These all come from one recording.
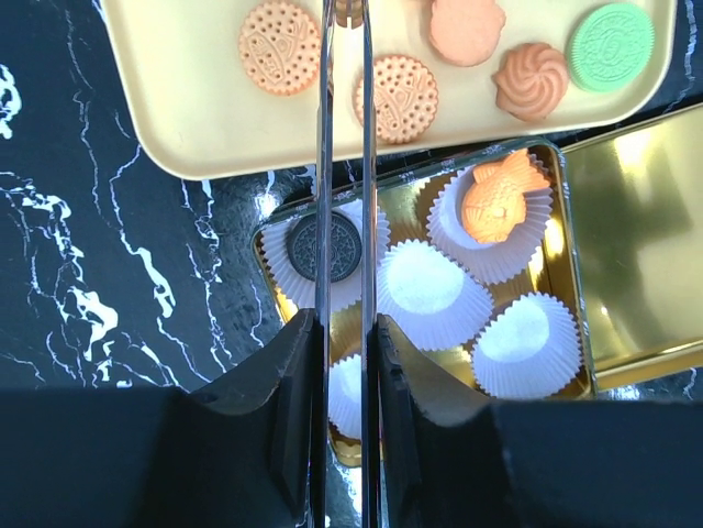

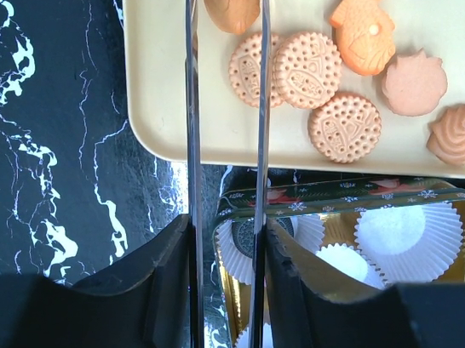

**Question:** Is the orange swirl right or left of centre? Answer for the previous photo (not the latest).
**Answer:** right

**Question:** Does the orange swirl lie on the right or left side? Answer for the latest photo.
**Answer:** right

